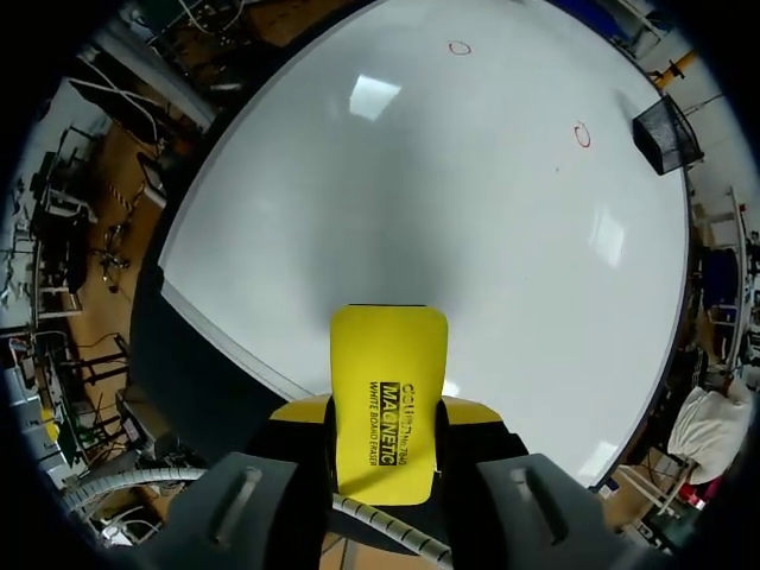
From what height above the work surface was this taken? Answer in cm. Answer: 17.1 centimeters
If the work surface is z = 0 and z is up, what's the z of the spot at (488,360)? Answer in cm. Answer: 0.0 centimeters
